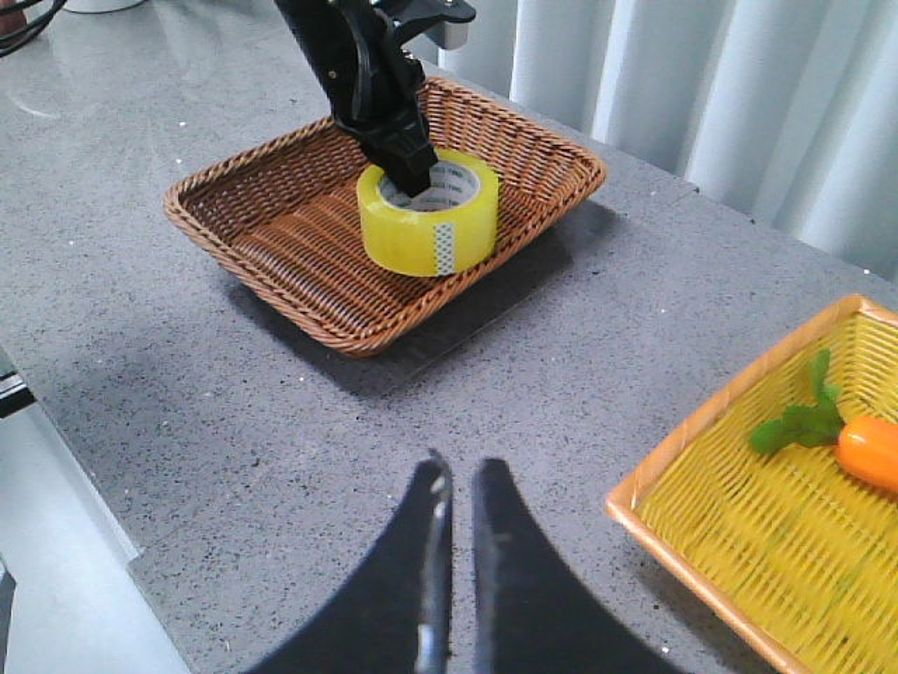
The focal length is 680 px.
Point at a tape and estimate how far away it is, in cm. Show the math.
Position in the image: (438, 232)
Opposite edges: (361, 222), (497, 204)
Size in the image = sqrt((497 - 361)**2 + (222 - 204)**2) = 137 px
Actual size ~ 10.9 cm
Depth = focal length * actual size / size in the image = 680 * 10.9 / 137 = 54.1 cm
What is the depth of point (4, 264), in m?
0.629
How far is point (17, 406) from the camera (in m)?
0.599
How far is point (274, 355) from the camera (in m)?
0.547
